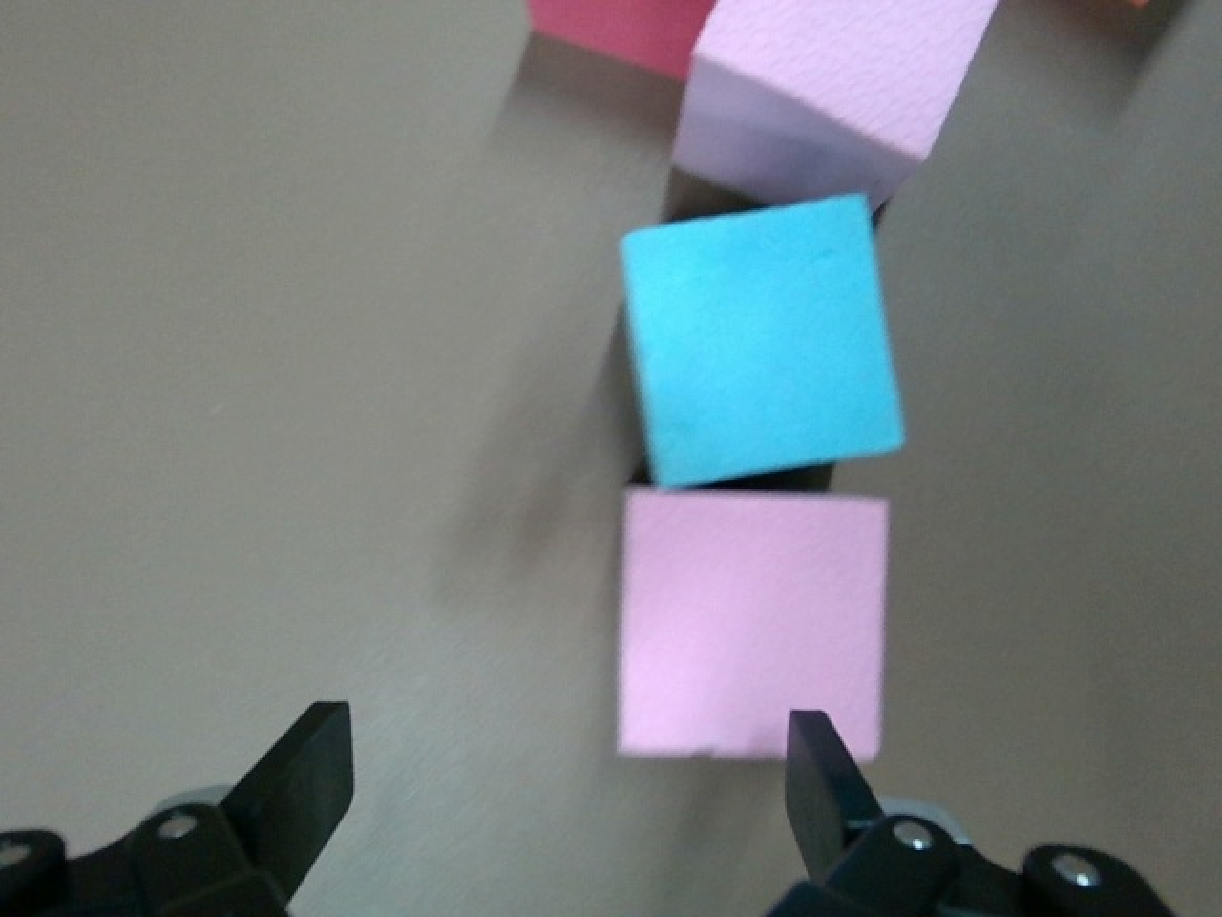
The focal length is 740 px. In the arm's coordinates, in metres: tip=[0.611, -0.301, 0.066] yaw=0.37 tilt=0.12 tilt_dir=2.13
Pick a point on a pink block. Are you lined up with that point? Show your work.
Pink block: pixel (646, 33)
Where the gripper would land: (590, 671)
Error right in the image ≈ 0.022 m
Error up in the image ≈ 0.191 m
Image right, in the arm's axes = (cos(yaw), sin(yaw)) = (cos(0.37), sin(0.37)) = (0.932, 0.362)
Image up, in the arm's axes = (-sin(yaw), cos(yaw)) = (-0.362, 0.932)
Move = error right × image right + error up × image up = 0.022 × (0.932, 0.362) + 0.191 × (-0.362, 0.932) = (-0.049, 0.186) m
Target = tip + move = (0.611, -0.301) + (-0.049, 0.186) = (0.562, -0.115) m
Length of the move = √((-0.049)² + 0.186²) = 0.192 m
Lined up (within 0.02 m)? 0.192 ≥ 0.02, so no
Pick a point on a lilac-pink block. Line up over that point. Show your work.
Lilac-pink block: pixel (753, 597)
Where the gripper would land: (590, 671)
Error right in the image ≈ 0.042 m
Error up in the image ≈ 0.032 m
Image right, in the arm's axes = (cos(yaw), sin(yaw)) = (cos(0.37), sin(0.37)) = (0.932, 0.362)
Image up, in the arm's axes = (-sin(yaw), cos(yaw)) = (-0.362, 0.932)
Move = error right × image right + error up × image up = 0.042 × (0.932, 0.362) + 0.032 × (-0.362, 0.932) = (0.028, 0.045) m
Target = tip + move = (0.611, -0.301) + (0.028, 0.045) = (0.639, -0.256) m
Length of the move = √(0.028² + 0.045²) = 0.053 m
Lined up before the move (within 0.02 m)? 0.053 ≥ 0.02, so no
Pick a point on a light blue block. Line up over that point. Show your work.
Light blue block: pixel (757, 323)
Where the gripper would land: (590, 671)
Error right in the image ≈ 0.046 m
Error up in the image ≈ 0.096 m
Image right, in the arm's axes = (cos(yaw), sin(yaw)) = (cos(0.37), sin(0.37)) = (0.932, 0.362)
Image up, in the arm's axes = (-sin(yaw), cos(yaw)) = (-0.362, 0.932)
Move = error right × image right + error up × image up = 0.046 × (0.932, 0.362) + 0.096 × (-0.362, 0.932) = (0.008, 0.106) m
Target = tip + move = (0.611, -0.301) + (0.008, 0.106) = (0.619, -0.195) m
Length of the move = √(0.008² + 0.106²) = 0.106 m
Lined up before the move (within 0.02 m)? 0.106 ≥ 0.02, so no
